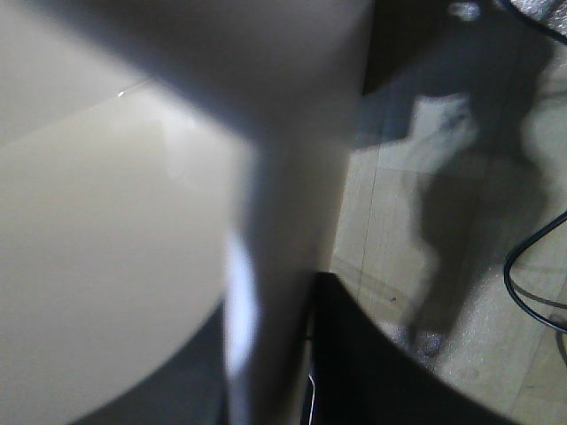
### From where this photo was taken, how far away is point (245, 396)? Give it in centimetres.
8.0 centimetres

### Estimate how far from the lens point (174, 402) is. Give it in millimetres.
63 millimetres

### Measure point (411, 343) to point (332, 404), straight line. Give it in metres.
0.722 metres

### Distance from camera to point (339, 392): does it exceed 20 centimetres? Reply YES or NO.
NO

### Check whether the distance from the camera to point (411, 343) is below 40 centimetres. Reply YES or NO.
NO

